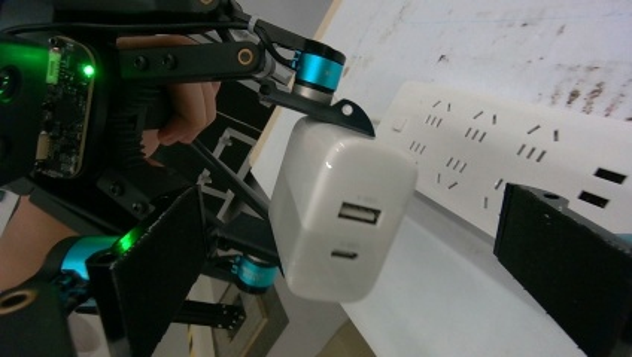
What's the distance from my viewpoint to pixel x=389, y=261? No need to be exact. Say it as you would aloud. -> Twenty-eight centimetres.
What's the distance from my viewpoint to pixel x=125, y=98? No need to be exact. Say it as you would aloud. -> Ten centimetres.
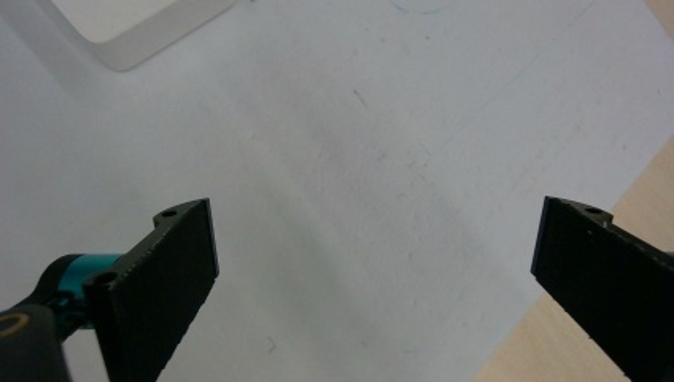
What's the distance from my viewpoint to pixel x=588, y=43? No need to be exact. Say it as you would aloud. -> Twenty-seven centimetres.
What's the distance from my viewpoint to pixel x=417, y=226? No need to be exact. Say it as you would aloud. -> Twenty-two centimetres.
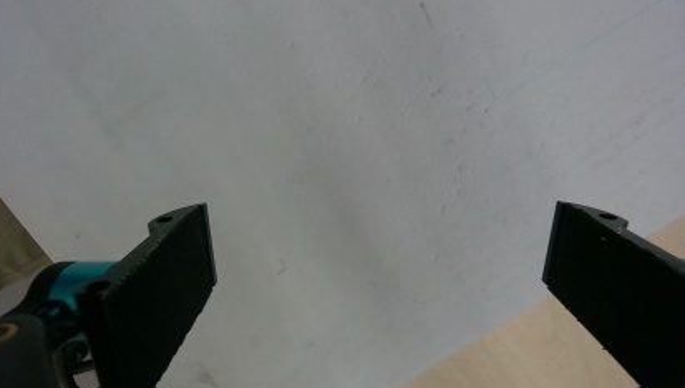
What's the distance from my viewpoint to pixel x=493, y=320? No need to be exact. Say it as you would aloud. -> Twenty-two centimetres.
What's the distance from my viewpoint to pixel x=156, y=168? No need to be exact. Say it as you would aloud. -> Nineteen centimetres.
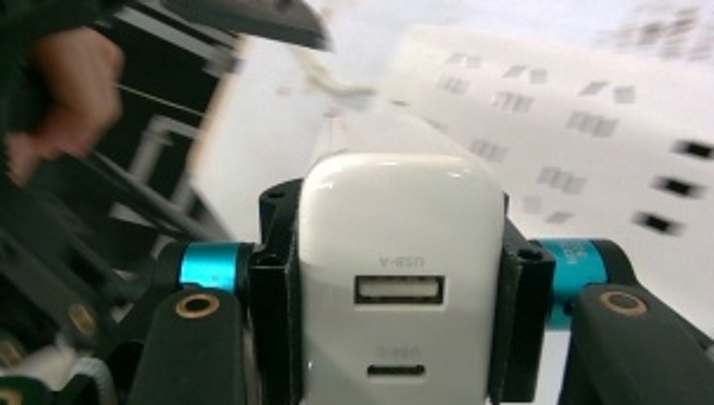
What's the distance from my viewpoint to pixel x=1, y=173? No need to be exact. Say it as you would aloud. -> Thirteen centimetres.
What's the distance from my viewpoint to pixel x=642, y=297? No need to be exact. Say it as you would aloud. -> Seven centimetres.
